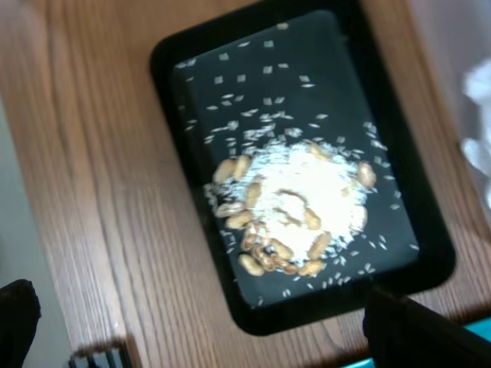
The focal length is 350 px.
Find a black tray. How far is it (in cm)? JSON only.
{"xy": [327, 48], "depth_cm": 31.9}
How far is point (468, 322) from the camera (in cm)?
30.4
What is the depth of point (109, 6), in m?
0.348
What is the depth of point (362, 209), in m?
0.311
